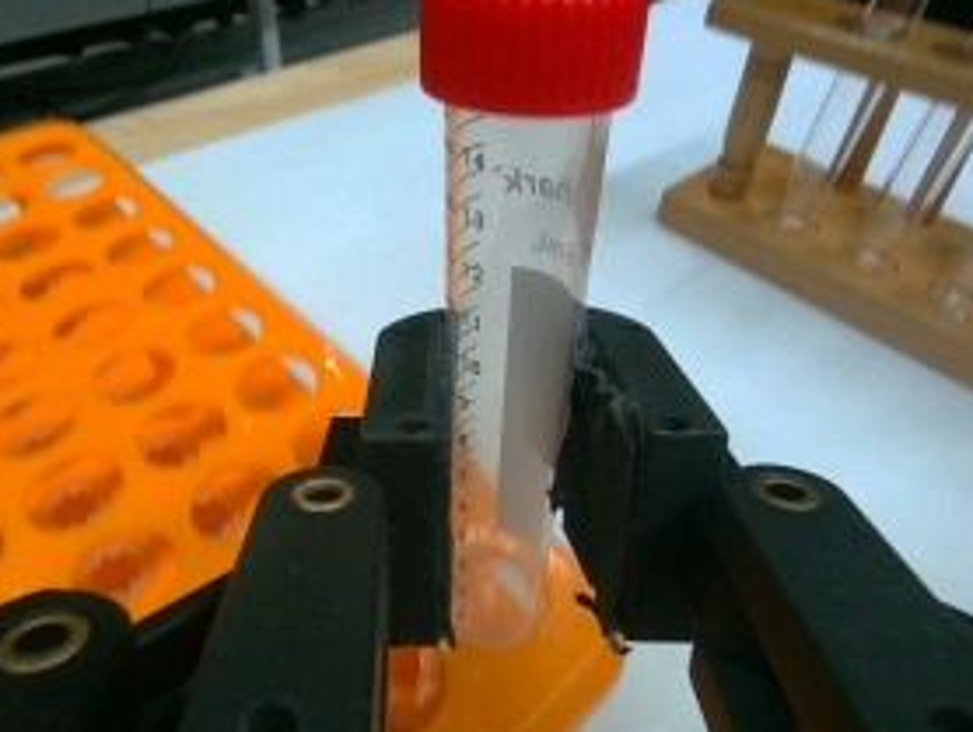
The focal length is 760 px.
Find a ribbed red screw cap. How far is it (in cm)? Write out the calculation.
Location: (533, 15)
Opposite edges: (421, 33), (642, 33)
Size in pixels = 642 - 421 = 221 px
Physical size ≈ 1.8 cm
Depth = focal length · physical size / size in pixels = 760 · 1.8 / 221 = 6.2 cm
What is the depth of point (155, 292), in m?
0.19
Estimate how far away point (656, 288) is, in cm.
26.9
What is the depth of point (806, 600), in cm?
5.6
